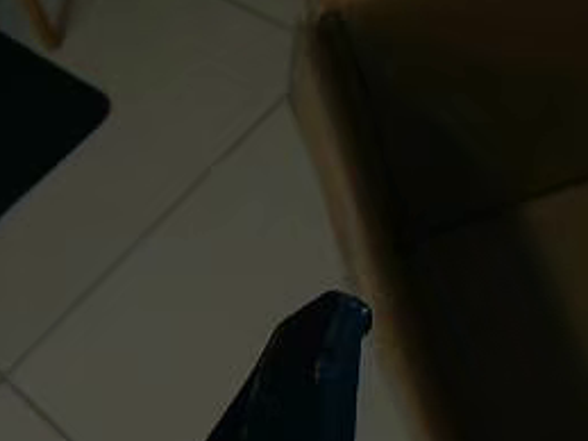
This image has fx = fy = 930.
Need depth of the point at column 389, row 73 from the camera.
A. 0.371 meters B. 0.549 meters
A
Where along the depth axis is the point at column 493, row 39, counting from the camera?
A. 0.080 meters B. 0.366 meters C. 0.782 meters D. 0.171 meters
B
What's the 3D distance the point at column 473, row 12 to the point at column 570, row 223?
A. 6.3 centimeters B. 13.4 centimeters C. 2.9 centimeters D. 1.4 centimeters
B
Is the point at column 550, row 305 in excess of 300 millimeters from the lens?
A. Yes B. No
A
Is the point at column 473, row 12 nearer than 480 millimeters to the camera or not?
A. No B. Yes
B
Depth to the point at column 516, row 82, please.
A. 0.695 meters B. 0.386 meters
B
